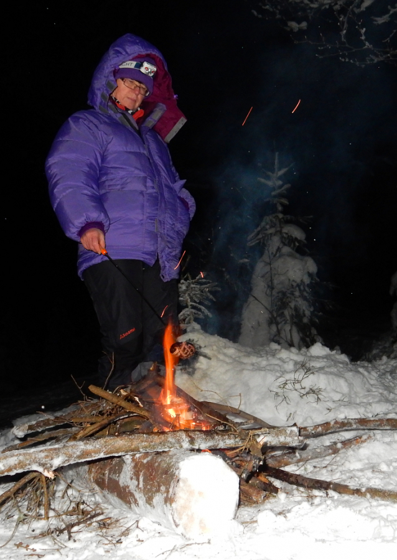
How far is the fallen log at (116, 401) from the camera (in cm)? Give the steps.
Edges: (89, 386), (150, 416)
Actual size ≈ 43.3 cm
Apparent size = √((150 − 89)² + (416 − 386)²) = 68 px
Focal length ≈ 420 px
Distance from the camera = focal length × actual size ÷ apparent size = 420 × 43.3 ÷ 68 = 267.4 cm
